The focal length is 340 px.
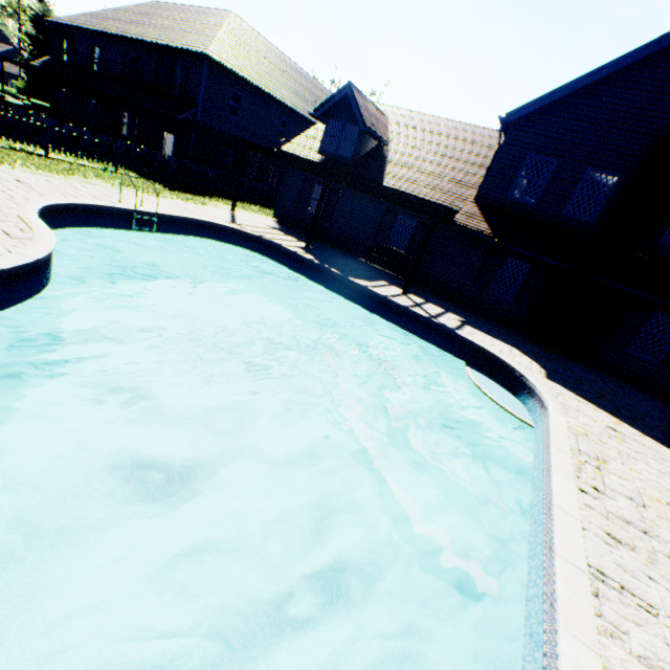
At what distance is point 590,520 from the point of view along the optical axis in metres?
4.18

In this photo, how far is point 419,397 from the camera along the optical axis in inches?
333

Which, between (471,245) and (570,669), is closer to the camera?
(570,669)

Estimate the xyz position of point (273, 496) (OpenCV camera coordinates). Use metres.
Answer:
(-1.08, 2.86, 5.91)

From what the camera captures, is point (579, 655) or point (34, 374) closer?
point (579, 655)

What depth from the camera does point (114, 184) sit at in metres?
12.8

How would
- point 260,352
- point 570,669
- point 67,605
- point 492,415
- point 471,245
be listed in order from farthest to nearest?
point 471,245 > point 260,352 > point 492,415 > point 67,605 > point 570,669

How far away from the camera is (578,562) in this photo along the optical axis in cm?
343

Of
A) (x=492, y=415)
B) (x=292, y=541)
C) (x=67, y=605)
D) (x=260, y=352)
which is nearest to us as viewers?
(x=67, y=605)

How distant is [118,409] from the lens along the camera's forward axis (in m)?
6.48

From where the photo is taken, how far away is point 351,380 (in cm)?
1007

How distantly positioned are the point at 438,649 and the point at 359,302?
28.9ft

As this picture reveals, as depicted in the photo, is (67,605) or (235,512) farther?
(235,512)

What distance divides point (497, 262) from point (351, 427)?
9758 millimetres

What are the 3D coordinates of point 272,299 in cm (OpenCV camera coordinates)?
(-252, -142, 1353)

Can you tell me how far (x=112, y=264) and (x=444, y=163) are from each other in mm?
14469

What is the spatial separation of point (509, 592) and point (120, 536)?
5.10 metres

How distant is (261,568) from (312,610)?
884mm

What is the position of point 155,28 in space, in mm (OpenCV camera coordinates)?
(-12410, -21166, 23156)

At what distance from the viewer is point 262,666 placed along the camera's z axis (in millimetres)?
3873

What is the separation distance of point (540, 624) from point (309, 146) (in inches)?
772

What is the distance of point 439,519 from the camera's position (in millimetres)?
6379

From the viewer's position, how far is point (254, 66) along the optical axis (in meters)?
23.6
